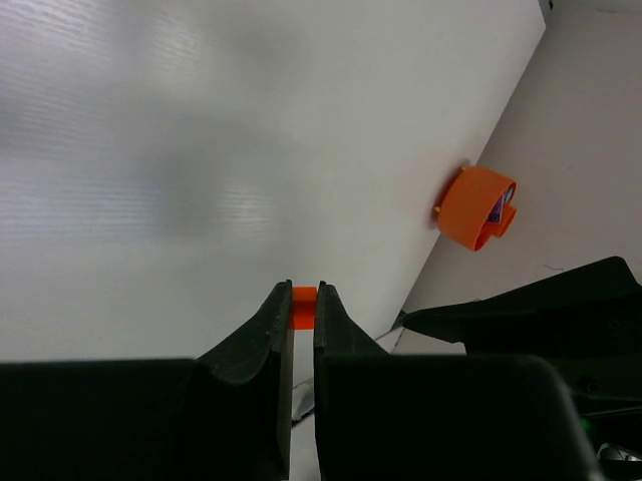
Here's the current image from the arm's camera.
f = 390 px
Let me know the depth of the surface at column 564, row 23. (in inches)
29.4 in

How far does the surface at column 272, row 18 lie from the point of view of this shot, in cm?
26.6 cm

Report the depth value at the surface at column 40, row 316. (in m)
0.246 m

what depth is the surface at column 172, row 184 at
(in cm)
27.2 cm

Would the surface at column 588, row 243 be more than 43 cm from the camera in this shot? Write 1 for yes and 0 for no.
1

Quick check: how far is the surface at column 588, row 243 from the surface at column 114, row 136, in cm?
83.5 cm

